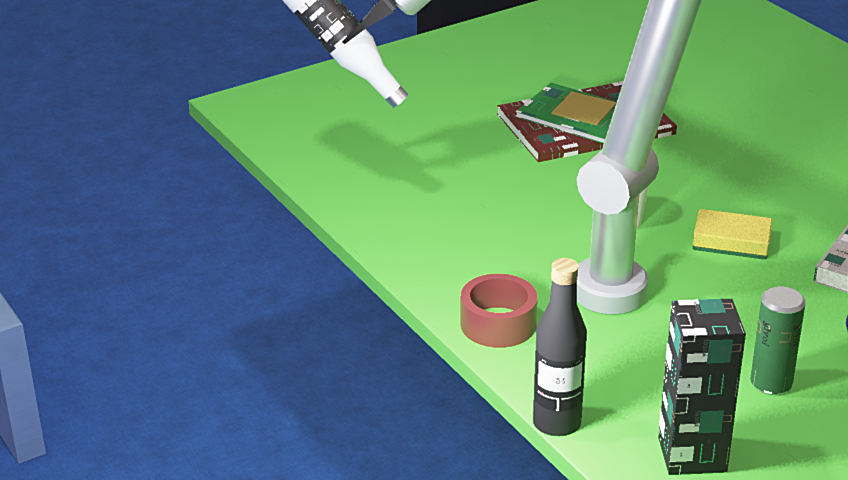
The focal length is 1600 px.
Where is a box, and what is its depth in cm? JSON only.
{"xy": [700, 385], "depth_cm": 179.9}
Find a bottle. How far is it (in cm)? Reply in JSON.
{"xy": [560, 356], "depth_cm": 186.3}
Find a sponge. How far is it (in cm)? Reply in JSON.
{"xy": [732, 234], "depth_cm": 224.5}
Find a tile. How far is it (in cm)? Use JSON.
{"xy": [584, 108], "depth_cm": 254.9}
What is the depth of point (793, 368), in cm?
197.9
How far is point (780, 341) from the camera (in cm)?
194.4
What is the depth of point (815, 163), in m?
2.460
